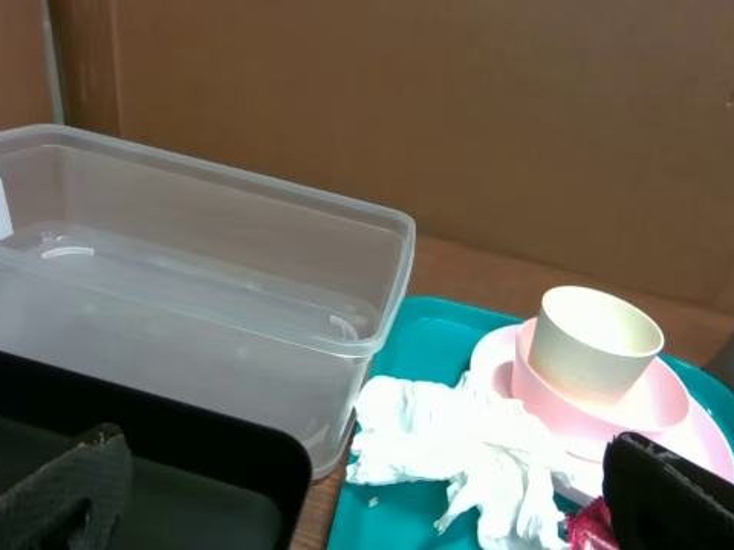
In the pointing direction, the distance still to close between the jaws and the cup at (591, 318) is 22.6 cm.
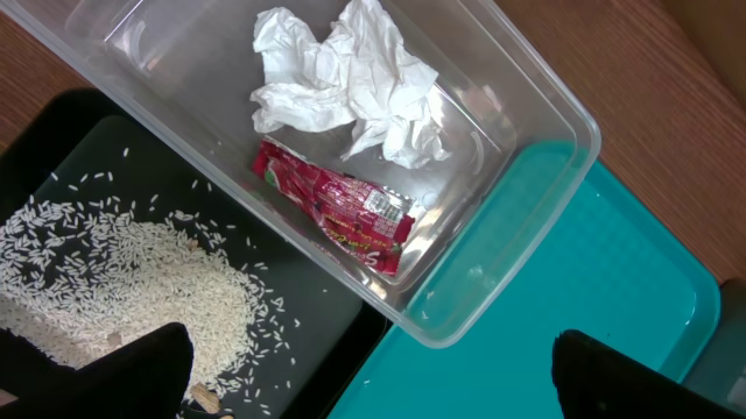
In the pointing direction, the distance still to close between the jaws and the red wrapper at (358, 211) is 20.3 cm.
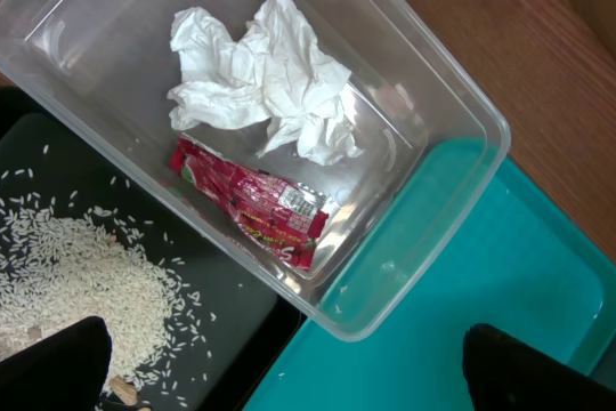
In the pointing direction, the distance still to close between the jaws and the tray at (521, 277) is 24.4 cm.
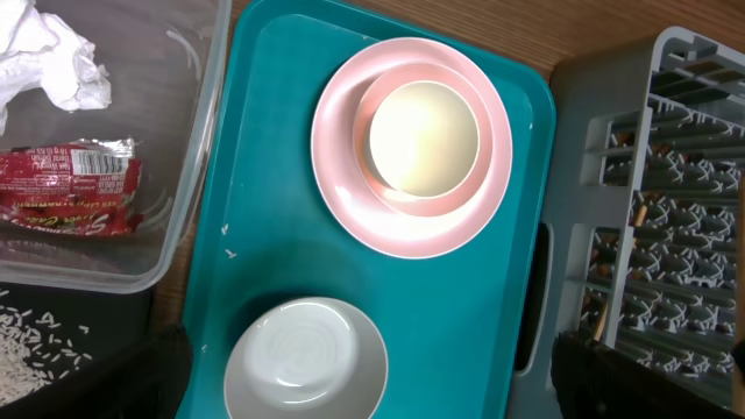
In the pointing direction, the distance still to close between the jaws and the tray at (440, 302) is 21.3 cm.
